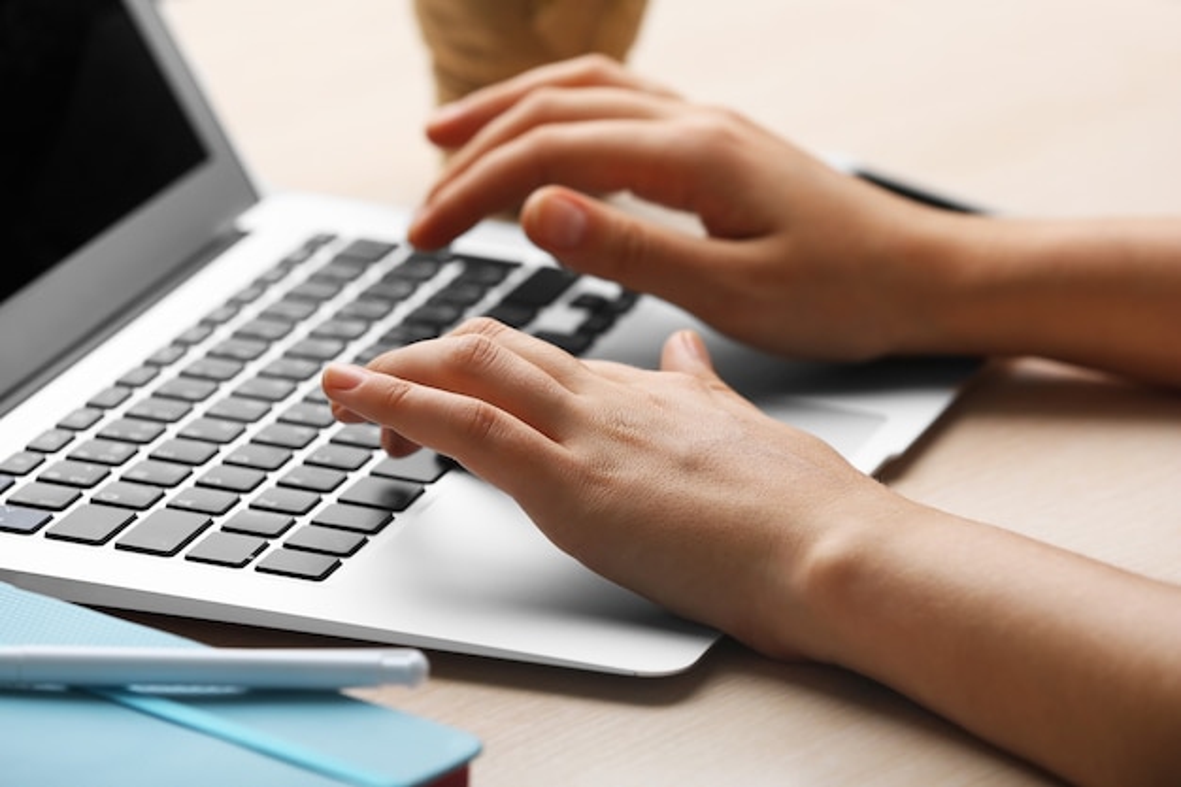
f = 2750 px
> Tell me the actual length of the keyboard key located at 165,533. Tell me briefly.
Measured along its longest side, the keyboard key located at 165,533 is about 2.6 centimeters.
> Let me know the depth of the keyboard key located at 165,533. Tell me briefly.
The z-distance from the camera to the keyboard key located at 165,533 is 71.7 centimeters.
